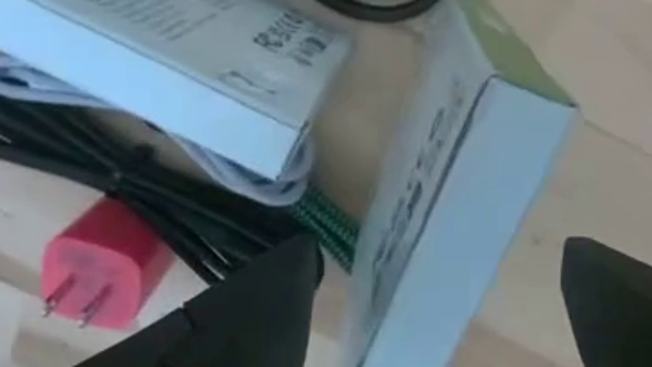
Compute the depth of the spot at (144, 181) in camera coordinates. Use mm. Close to 214 mm.
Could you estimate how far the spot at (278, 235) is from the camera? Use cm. It's about 21.6 cm away.
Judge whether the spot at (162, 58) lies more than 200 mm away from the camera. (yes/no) no
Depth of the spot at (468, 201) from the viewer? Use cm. The camera is 9.2 cm from the spot at (468, 201).
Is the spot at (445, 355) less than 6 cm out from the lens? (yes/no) no
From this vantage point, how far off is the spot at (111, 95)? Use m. Estimated at 0.129 m.
